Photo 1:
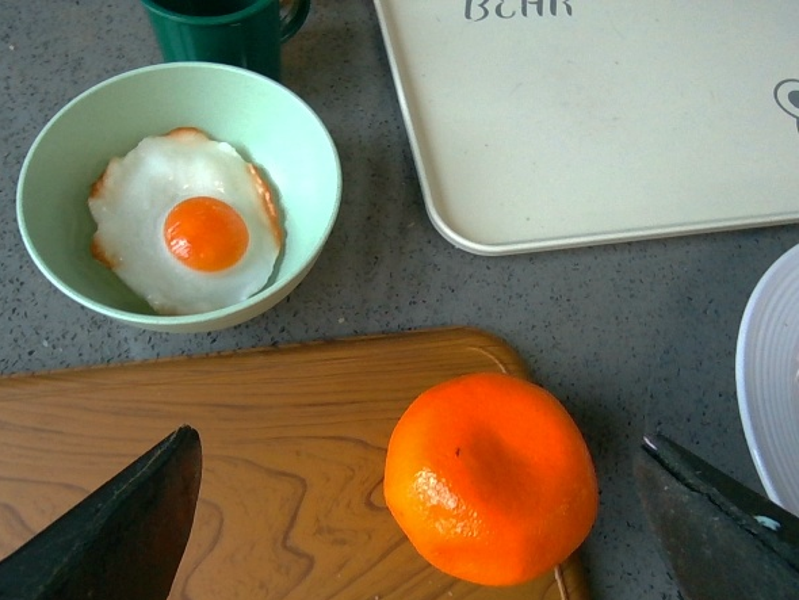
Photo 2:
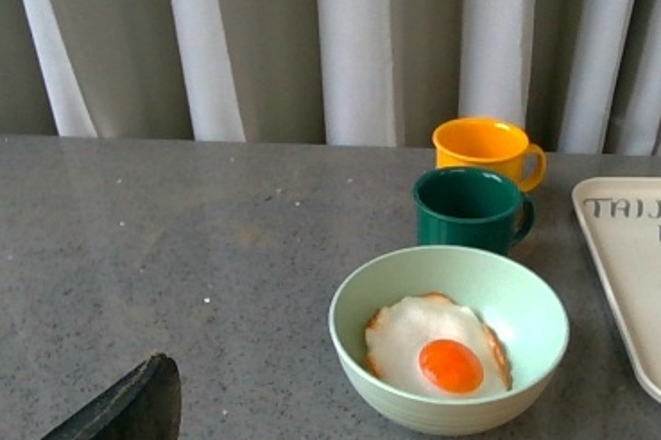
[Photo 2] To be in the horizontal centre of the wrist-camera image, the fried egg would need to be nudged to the left.
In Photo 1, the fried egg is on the left.
